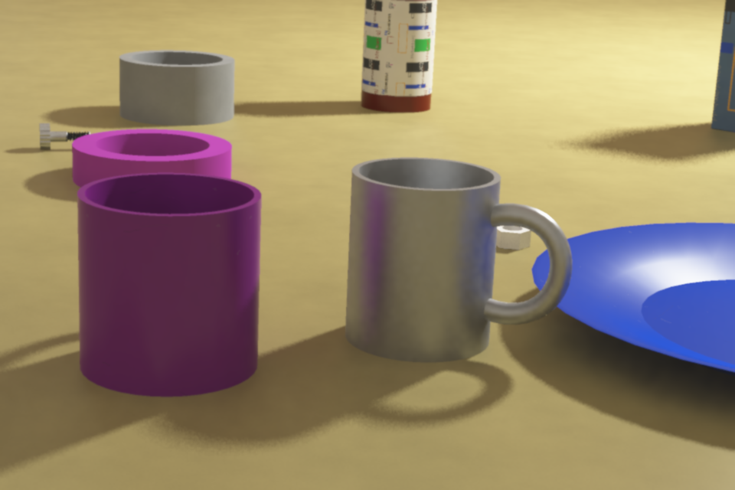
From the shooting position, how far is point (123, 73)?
1.109 meters

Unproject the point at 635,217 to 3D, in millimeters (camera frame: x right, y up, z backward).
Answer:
(172, 17, -869)

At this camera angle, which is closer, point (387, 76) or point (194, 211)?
point (194, 211)

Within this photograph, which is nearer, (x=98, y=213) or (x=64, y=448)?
(x=64, y=448)

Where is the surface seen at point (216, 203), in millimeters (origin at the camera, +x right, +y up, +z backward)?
(-67, 18, -596)

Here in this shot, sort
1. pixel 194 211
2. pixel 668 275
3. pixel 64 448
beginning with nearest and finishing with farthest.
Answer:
pixel 64 448, pixel 194 211, pixel 668 275

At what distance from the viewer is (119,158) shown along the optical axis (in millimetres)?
860

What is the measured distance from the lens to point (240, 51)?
1537 mm

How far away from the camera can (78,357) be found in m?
0.586

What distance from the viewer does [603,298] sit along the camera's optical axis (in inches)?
26.31

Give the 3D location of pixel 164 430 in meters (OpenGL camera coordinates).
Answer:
(-0.077, -0.071, -0.516)

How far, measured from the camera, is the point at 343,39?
5.528 ft

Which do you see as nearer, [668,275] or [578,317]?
[578,317]

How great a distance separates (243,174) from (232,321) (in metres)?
0.395

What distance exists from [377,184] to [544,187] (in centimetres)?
37.7

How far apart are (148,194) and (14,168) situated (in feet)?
1.186

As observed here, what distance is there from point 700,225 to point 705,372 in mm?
189

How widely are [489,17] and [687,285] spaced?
52.64 inches

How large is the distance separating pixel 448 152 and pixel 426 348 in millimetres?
462

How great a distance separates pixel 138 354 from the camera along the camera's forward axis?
543mm

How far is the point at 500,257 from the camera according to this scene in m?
0.766

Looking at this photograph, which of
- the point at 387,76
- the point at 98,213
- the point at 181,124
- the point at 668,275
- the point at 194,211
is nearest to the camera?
the point at 98,213

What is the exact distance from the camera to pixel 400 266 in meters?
0.588
